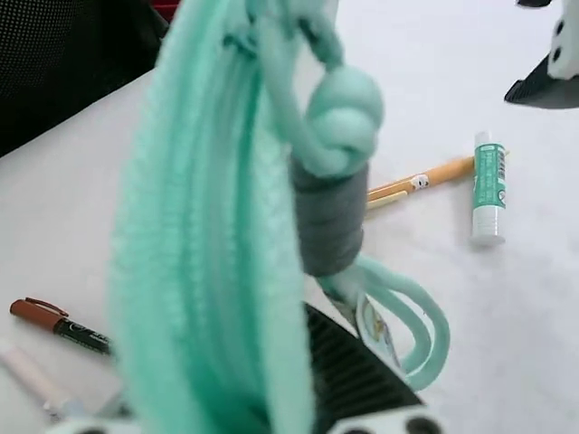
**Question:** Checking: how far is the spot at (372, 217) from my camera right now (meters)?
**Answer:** Roughly 0.305 m.

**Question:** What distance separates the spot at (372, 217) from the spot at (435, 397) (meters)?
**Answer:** Best guess: 0.126 m.

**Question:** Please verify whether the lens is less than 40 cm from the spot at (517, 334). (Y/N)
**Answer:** Y

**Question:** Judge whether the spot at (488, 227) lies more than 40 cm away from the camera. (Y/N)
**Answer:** N

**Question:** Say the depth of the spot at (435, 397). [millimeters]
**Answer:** About 241 mm from the camera.

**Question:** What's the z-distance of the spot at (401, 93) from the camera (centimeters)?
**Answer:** About 35.4 cm from the camera.

